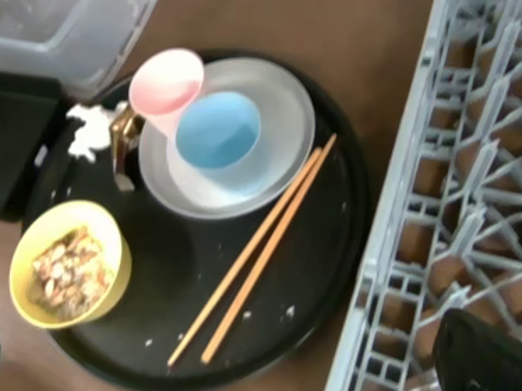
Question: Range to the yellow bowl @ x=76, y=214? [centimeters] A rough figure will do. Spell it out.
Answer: forty-six centimetres

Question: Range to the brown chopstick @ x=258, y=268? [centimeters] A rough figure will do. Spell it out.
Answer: forty-one centimetres

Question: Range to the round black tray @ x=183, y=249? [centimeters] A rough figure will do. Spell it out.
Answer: forty-four centimetres

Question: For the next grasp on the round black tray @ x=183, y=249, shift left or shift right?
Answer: left

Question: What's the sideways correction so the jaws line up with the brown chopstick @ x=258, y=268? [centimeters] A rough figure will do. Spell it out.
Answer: right four centimetres

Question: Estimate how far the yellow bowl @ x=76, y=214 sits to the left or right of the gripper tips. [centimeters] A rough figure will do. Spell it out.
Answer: left fourteen centimetres

